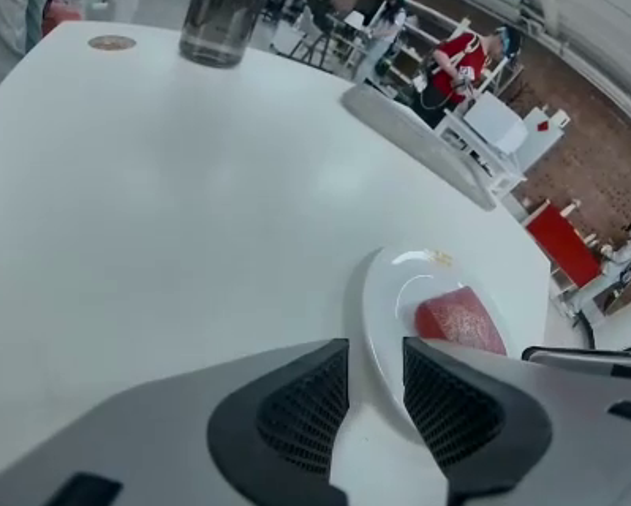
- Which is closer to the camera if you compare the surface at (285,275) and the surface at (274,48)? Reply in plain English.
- The surface at (285,275) sits closer.
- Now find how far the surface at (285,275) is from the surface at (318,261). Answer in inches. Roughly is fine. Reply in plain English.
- It's about 1 inch.
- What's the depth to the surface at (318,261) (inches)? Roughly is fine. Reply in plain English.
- Somewhere near 6 inches.
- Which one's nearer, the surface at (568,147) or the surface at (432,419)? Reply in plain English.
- The surface at (432,419).
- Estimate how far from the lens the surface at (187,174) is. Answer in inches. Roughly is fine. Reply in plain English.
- Looks like 6 inches.
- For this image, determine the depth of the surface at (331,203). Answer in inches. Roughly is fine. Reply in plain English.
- 7 inches, roughly.
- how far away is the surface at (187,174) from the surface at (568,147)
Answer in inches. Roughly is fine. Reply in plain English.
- 165 inches or so.
